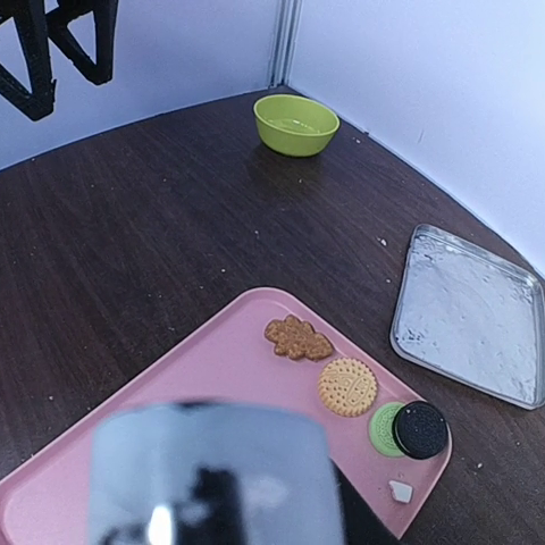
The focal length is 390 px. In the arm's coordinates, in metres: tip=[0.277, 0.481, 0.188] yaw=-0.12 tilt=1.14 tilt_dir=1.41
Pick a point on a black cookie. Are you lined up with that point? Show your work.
Black cookie: pixel (420, 430)
Where the gripper would land, going straight down: (222, 522)
Offset right in the image ≈ 0.146 m
Offset up in the image ≈ 0.055 m
Image right, in the arm's axes = (cos(yaw), sin(yaw)) = (cos(-0.12), sin(-0.12)) = (0.993, -0.120)
Image up, in the arm's axes = (-sin(yaw), cos(yaw)) = (0.120, 0.993)
Move = offset right × image right + offset up × image up = 0.146 × (0.993, -0.120) + 0.055 × (0.120, 0.993) = (0.152, 0.037) m
New position = tip + move = (0.277, 0.481) + (0.152, 0.037) = (0.429, 0.518) m
Length of the move = √(0.152² + 0.037²) = 0.156 m
Lined up (within 0.02 m)? 0.156 ≥ 0.02, so no
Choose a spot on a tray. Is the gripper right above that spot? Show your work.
Tray: pixel (471, 324)
Where the gripper would land, going straight down: (222, 522)
Offset right in the image ≈ 0.249 m
Offset up in the image ≈ 0.165 m
Image right, in the arm's axes = (cos(yaw), sin(yaw)) = (cos(-0.12), sin(-0.12)) = (0.993, -0.120)
Image up, in the arm's axes = (-sin(yaw), cos(yaw)) = (0.120, 0.993)
Move = offset right × image right + offset up × image up = 0.249 × (0.993, -0.120) + 0.165 × (0.120, 0.993) = (0.267, 0.134) m
New position = tip + move = (0.277, 0.481) + (0.267, 0.134) = (0.544, 0.615) m
Length of the move = √(0.267² + 0.134²) = 0.299 m
Lined up (within 0.02 m)? 0.299 ≥ 0.02, so no
